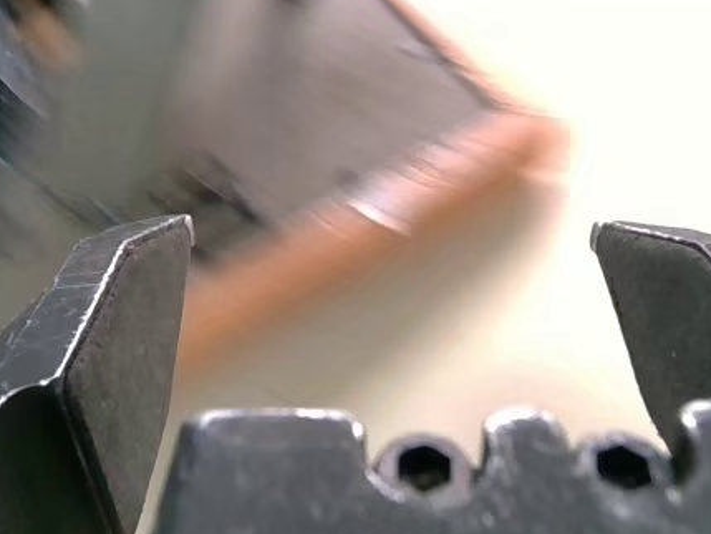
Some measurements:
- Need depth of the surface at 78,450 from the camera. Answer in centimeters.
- approx. 6.2 cm
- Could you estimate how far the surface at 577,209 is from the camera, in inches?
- approx. 6.4 in
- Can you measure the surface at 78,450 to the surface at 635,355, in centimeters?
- approx. 7.3 cm
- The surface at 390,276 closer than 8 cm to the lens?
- nope
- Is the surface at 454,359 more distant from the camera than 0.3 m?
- nope
